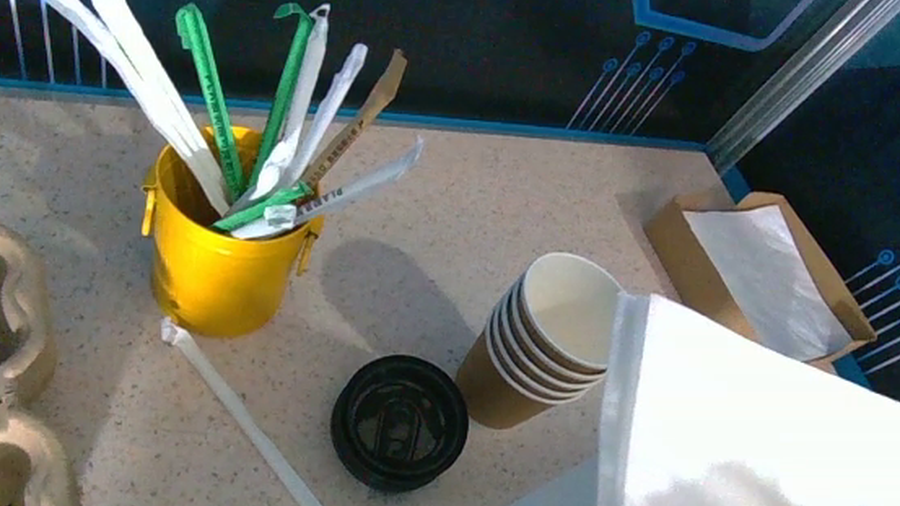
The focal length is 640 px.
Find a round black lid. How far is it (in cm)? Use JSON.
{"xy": [399, 422], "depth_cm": 44.5}
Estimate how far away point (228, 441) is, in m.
0.416
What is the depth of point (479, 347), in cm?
45.1
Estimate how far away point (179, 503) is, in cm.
38.5
